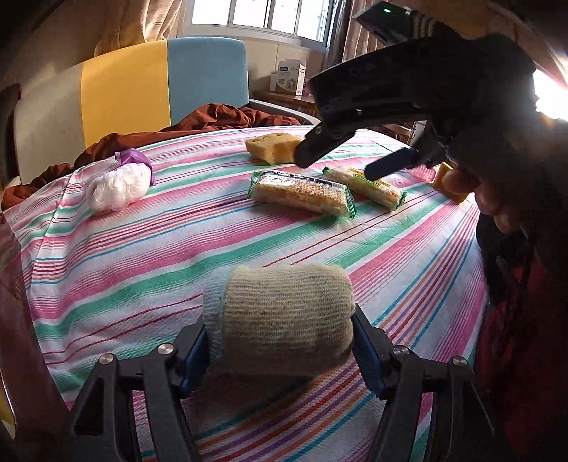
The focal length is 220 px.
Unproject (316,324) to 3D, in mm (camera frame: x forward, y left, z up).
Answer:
(85, -14, -31)

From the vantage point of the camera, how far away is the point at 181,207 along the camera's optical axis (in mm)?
193

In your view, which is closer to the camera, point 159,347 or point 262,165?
point 159,347

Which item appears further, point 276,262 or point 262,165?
point 262,165

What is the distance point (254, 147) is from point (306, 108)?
0.759m

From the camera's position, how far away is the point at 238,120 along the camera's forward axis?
0.566m

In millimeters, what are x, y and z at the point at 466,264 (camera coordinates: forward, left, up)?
(182, -209, -18)

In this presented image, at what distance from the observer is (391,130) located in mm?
1422

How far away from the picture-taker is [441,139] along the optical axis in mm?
92

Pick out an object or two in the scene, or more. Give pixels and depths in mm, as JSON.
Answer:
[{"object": "striped tablecloth", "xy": [142, 249], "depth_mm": 147}, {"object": "yellow-and-blue chair", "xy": [159, 89], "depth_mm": 581}, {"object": "rolled beige sock", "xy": [280, 313], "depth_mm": 86}]

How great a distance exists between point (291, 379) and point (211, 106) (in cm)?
65.9

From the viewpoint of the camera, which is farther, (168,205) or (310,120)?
(310,120)

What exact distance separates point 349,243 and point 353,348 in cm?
10.8

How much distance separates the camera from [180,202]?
198 mm

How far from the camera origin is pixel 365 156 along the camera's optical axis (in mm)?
391

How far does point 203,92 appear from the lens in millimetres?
694

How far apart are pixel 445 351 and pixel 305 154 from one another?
0.561 feet

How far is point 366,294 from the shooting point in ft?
0.470
